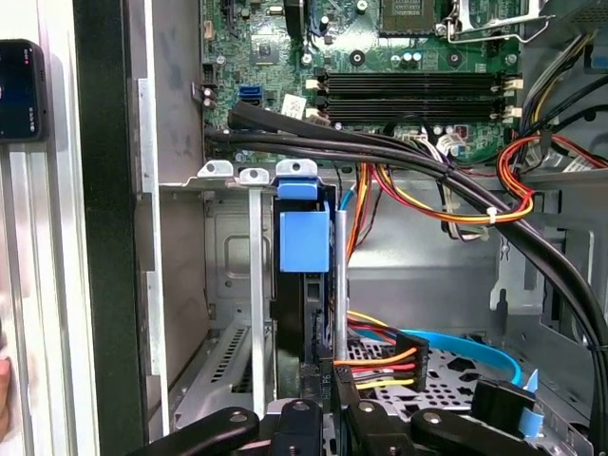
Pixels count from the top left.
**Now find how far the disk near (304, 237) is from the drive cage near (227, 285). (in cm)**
In the real scene, the drive cage near (227, 285) and the disk near (304, 237) are separated by 17.9 cm, point to point.

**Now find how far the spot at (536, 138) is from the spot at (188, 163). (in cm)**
In the real scene, the spot at (188, 163) and the spot at (536, 138) are separated by 24.4 cm, point to point.

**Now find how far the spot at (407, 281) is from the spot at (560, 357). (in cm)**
In the real scene, the spot at (560, 357) and the spot at (407, 281) are separated by 11.9 cm, point to point.

